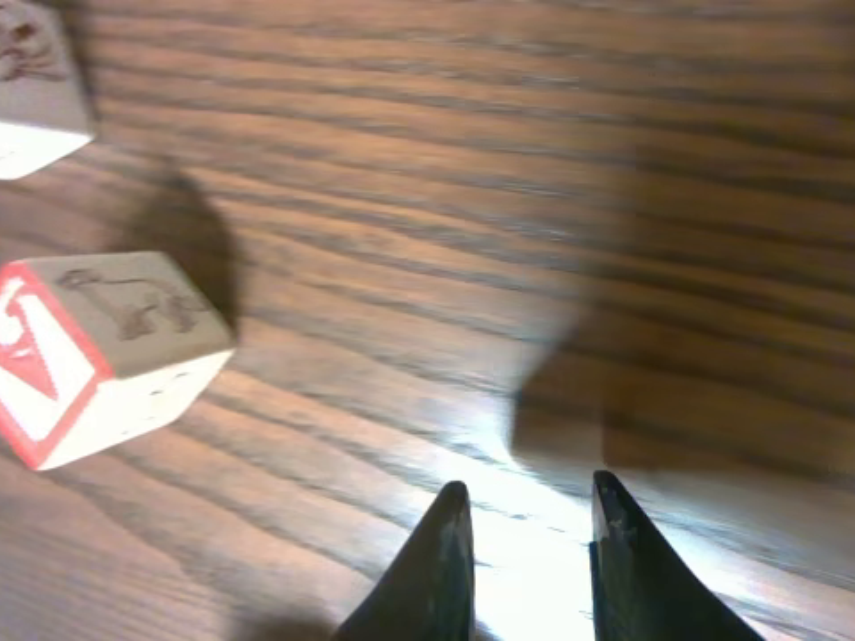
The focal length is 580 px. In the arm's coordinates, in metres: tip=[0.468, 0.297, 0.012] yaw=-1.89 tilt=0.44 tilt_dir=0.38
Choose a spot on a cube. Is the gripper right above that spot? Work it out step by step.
Cube: at (97, 340)
Going straight down, the gripper lands at: (540, 493)
Gap right in the image ≈ -0.072 m
Gap up in the image ≈ 0.030 m
Image right, in the arm's axes = (cos(yaw), sin(yaw)) = (cos(-1.89), sin(-1.89)) = (-0.314, -0.949)
Image up, in the arm's axes = (-sin(yaw), cos(yaw)) = (0.949, -0.314)
Move = gap right × image right + gap up × image up = -0.072 × (-0.314, -0.949) + 0.030 × (0.949, -0.314) = (0.051, 0.059) m
Target = tip + move = (0.468, 0.297) + (0.051, 0.059) = (0.519, 0.356) m
Distance to move = √(0.051² + 0.059²) = 0.078 m
Lined up (within 0.02 m)? 0.078 ≥ 0.02, so no
